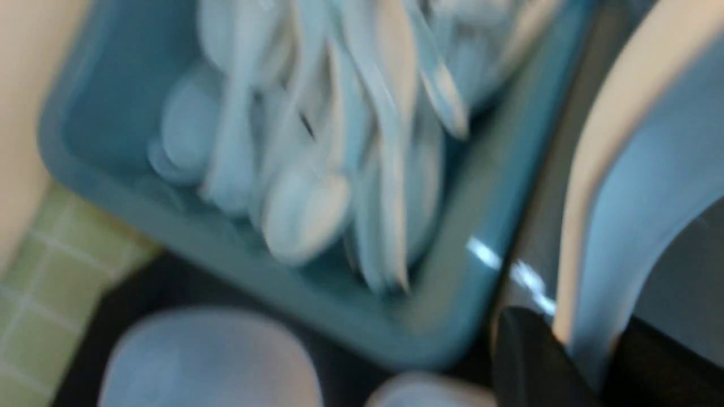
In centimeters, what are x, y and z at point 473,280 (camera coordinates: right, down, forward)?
(4.5, 3.0, 22.9)

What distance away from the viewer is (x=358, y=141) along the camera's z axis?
268 mm

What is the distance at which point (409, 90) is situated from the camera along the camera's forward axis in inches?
10.85

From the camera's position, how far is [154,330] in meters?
0.284

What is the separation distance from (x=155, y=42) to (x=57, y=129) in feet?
0.247

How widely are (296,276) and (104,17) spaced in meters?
0.160

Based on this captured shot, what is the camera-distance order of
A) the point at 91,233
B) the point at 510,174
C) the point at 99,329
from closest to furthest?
1. the point at 510,174
2. the point at 99,329
3. the point at 91,233

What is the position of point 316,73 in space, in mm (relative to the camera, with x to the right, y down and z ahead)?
(-29, -72, 265)

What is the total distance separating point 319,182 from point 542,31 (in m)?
0.125

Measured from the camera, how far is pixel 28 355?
0.320m

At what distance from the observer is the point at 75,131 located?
25.0 centimetres

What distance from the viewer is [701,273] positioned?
0.306 metres

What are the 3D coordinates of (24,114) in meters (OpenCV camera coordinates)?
(-0.202, -0.057, 0.299)

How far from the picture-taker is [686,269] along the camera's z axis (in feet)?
1.007

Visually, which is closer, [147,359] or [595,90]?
[595,90]

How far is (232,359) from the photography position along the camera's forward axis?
0.312 metres

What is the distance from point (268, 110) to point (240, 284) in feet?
0.319

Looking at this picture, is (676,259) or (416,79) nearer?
(416,79)

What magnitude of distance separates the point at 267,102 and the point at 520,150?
0.438 feet

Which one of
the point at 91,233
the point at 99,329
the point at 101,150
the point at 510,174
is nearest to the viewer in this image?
the point at 510,174

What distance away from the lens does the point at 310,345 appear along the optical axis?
31.3cm

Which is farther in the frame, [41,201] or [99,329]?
[41,201]

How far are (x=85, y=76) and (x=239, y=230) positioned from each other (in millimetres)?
108
